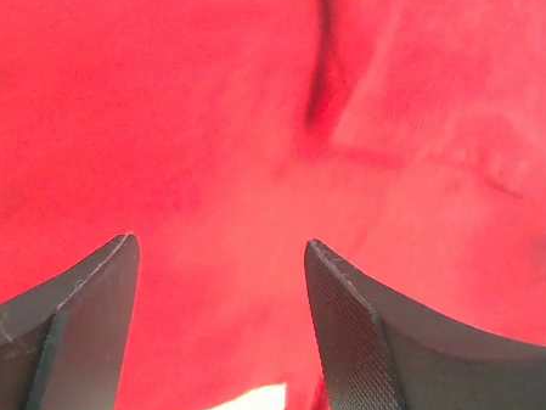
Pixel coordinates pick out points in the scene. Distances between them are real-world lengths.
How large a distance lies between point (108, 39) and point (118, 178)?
0.056 m

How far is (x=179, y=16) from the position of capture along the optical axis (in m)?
0.186

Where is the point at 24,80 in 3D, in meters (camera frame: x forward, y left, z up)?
(0.169, 0.093, 0.047)

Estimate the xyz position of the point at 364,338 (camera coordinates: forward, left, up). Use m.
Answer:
(0.090, -0.016, -0.024)

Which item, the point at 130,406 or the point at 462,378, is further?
the point at 130,406

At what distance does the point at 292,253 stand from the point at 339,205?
0.034 meters

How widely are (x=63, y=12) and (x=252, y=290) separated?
0.493ft

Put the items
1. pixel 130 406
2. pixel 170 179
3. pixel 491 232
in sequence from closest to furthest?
pixel 170 179
pixel 130 406
pixel 491 232

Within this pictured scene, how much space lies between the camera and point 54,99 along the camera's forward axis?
0.175 meters

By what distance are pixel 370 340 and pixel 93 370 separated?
60 millimetres

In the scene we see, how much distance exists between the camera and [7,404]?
62 millimetres

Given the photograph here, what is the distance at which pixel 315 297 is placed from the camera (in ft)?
0.440

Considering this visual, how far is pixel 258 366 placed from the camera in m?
0.253

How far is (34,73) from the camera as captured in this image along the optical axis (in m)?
0.169

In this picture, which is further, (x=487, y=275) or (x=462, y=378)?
(x=487, y=275)

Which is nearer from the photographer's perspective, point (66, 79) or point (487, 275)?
point (66, 79)

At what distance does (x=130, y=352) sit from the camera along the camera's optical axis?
0.220 m

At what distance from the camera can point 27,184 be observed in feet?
0.589

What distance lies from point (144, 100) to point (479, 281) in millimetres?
231

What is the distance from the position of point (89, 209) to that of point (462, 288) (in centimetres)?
22.5

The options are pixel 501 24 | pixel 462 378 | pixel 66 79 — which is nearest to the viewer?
pixel 462 378

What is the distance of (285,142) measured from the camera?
0.223 meters

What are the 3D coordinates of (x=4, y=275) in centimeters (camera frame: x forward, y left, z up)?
(18.6, 11.0, -2.9)
